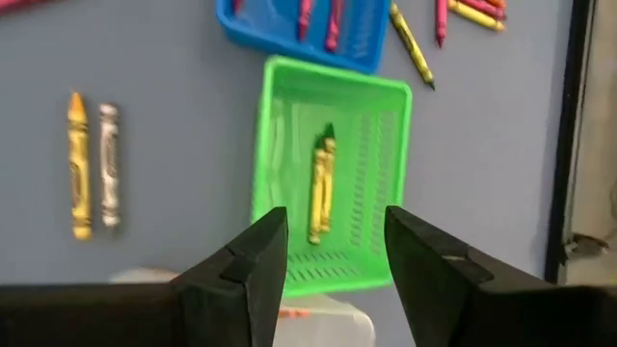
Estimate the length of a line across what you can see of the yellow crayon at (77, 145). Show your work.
Real size: about 9.2 cm
Edge pixels: (76, 92), (81, 239)
Apparent size = sqrt((81 - 76)^2 + (239 - 92)^2) = 147 px
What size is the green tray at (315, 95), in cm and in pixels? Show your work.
Real size: about 15.0 cm
Edge pixels: (316, 293), (339, 70)
Apparent size = sqrt((339 - 316)^2 + (293 - 70)^2) = 224 px
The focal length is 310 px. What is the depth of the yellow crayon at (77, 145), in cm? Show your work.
Distance from the camera = focal length * real size / apparent size = 310 * 9.2 / 147 = 19.4 cm
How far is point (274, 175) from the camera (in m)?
0.25
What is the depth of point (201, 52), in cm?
22.4
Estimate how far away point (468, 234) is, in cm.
35.0
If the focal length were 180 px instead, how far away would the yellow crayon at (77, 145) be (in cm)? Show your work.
Distance from the camera = focal length * real size / apparent size = 180 * 9.2 / 147 = 11.3 cm
